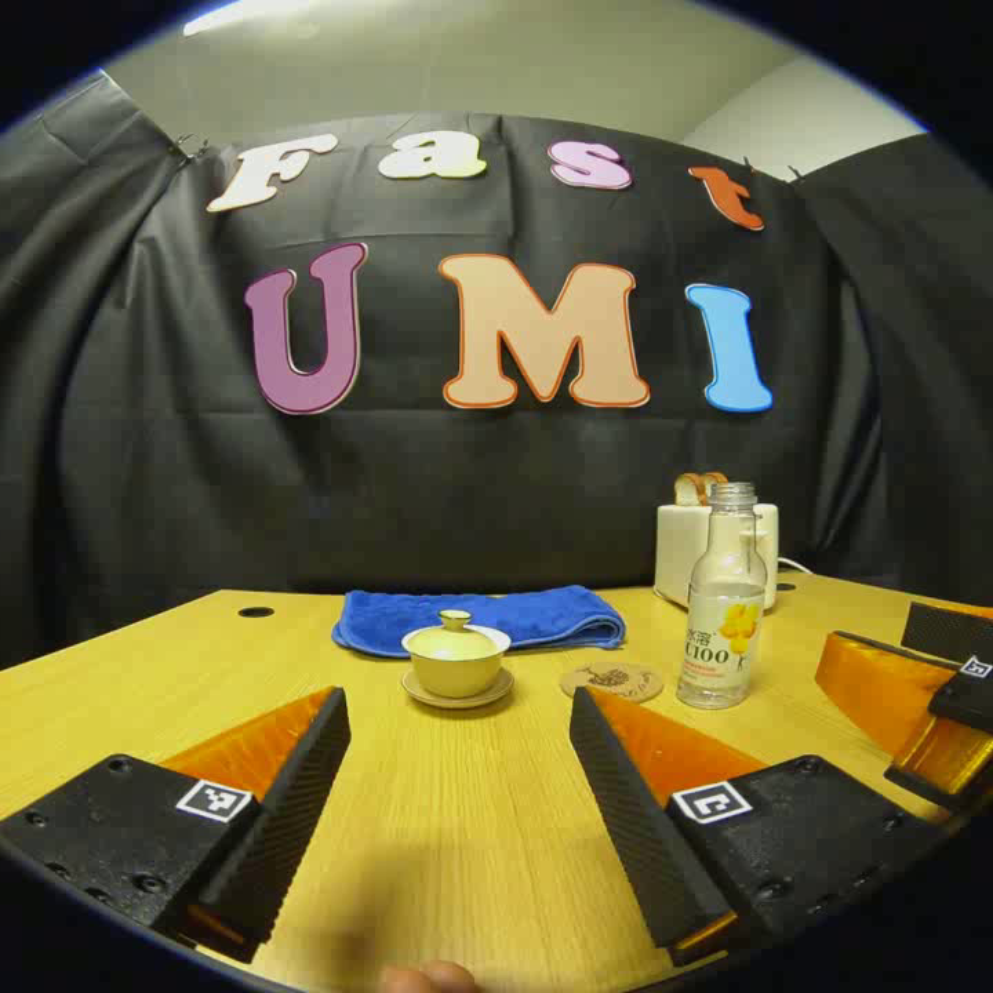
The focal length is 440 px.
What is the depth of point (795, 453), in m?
0.67
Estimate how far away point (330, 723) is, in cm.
12.0
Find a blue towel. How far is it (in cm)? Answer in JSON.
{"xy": [557, 618], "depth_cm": 46.1}
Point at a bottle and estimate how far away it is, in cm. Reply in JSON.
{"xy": [730, 577], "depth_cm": 26.4}
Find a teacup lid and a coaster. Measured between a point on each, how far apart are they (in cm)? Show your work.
Teacup lid: at (447, 643), depth ≈ 31.0 cm
Coaster: at (497, 691), depth ≈ 31.5 cm
Difference across the image ≈ 6.2 cm
Depth difference = 31.5 − 31.0 = 0.5 cm
Total distance = √(difference across the image² + depth difference²) = √(6.2² + 0.5²) = 6.2 cm
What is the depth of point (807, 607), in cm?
47.0
